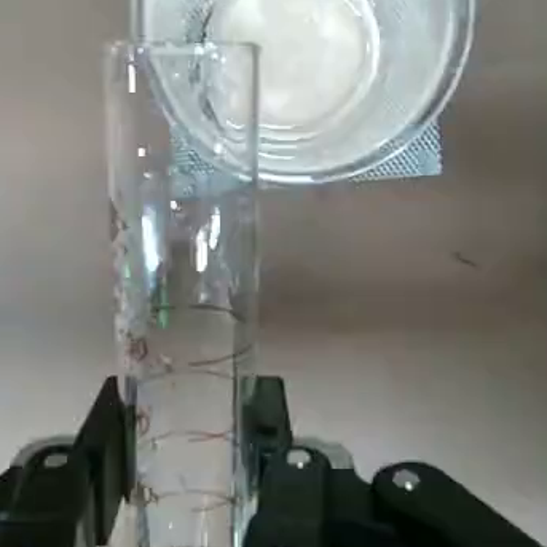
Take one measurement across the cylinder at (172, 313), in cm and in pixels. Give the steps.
Real span: about 2.7 cm
Edge pixels: (117, 313), (255, 313)
Span in pixels = 255 - 117 = 138 px
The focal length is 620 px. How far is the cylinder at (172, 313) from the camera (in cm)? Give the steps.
Depth = focal length * real span / span in pixels = 620 * 2.7 / 138 = 12.1 cm
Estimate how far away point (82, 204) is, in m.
0.428
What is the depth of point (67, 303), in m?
0.439
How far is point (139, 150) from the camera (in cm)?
11.2
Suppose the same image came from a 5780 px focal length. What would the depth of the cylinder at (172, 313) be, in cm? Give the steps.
Depth = focal length * real span / span in pixels = 5780 * 2.7 / 138 = 113.1 cm
